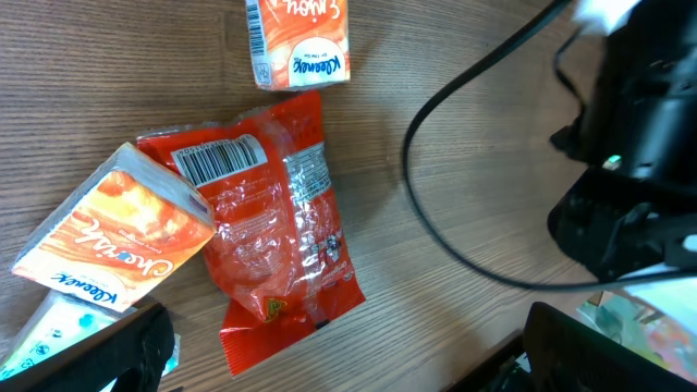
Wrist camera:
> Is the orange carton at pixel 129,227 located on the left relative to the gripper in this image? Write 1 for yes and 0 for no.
1
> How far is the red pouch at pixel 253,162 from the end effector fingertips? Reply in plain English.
I'd put it at 0.119 meters.
